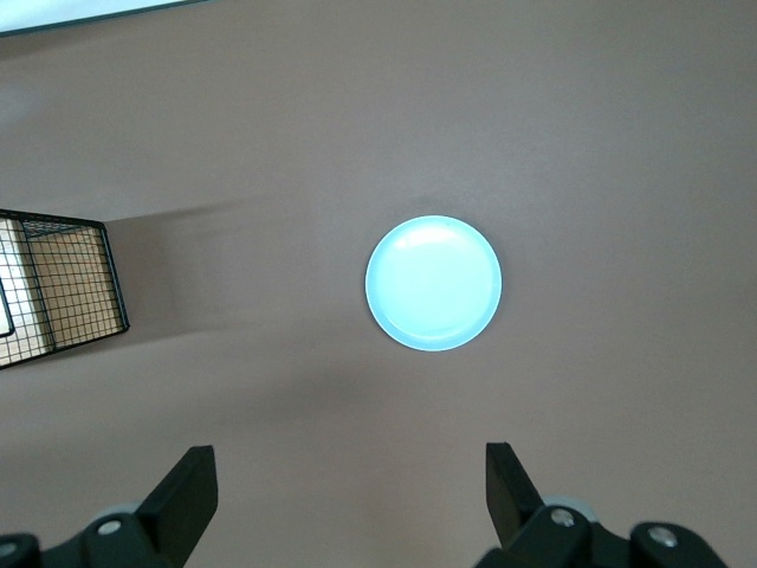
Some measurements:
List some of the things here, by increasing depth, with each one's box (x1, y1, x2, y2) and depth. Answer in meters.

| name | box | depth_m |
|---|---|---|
| black wire basket | [0, 209, 129, 369] | 0.563 |
| light blue plate | [365, 215, 503, 351] | 0.631 |

